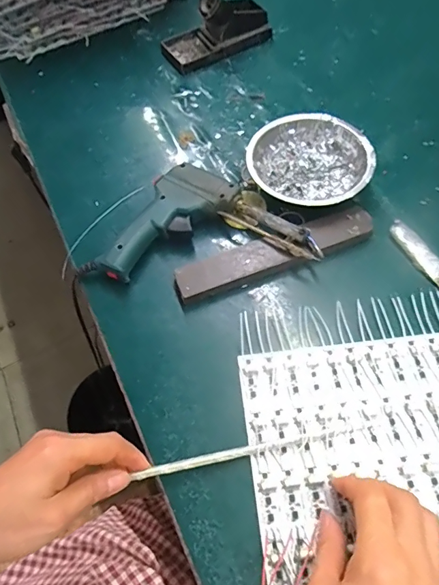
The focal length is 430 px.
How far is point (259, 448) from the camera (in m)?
0.332
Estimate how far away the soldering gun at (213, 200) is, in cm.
44.0
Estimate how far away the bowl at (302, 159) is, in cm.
46.2
